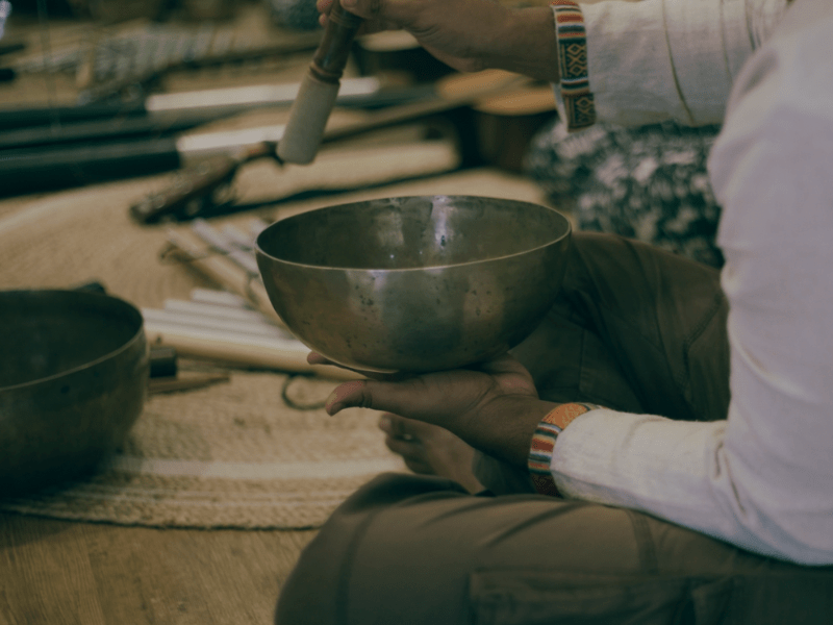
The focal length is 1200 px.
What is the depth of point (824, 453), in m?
0.699
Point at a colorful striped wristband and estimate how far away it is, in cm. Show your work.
Position in the image: (549, 444)
Endpoints: (535, 489), (569, 403)
Span in pixels = √((569 − 535)² + (489 − 403)²) = 92 px
True span ≈ 6.3 cm
Distance from the camera = focal length × true span / span in pixels = 1200 × 6.3 / 92 = 82.2 cm
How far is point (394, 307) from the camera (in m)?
0.824
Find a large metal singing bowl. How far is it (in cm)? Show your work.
Position in the image: (415, 277)
Endpoints: (266, 286), (562, 271)
Span in pixels = √((562 − 266)² + (286 − 271)²) = 296 px
True span ≈ 21.2 cm
Distance from the camera = focal length × true span / span in pixels = 1200 × 21.2 / 296 = 85.9 cm
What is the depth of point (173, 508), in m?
1.091
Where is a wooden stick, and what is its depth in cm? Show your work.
Position in the image: (241, 352)
Endpoints: (145, 331), (361, 375)
Span in pixels = √((361 − 145)² + (375 − 331)²) = 220 px
True span ≈ 25.4 cm
Distance from the camera = focal length × true span / span in pixels = 1200 × 25.4 / 220 = 138.5 cm
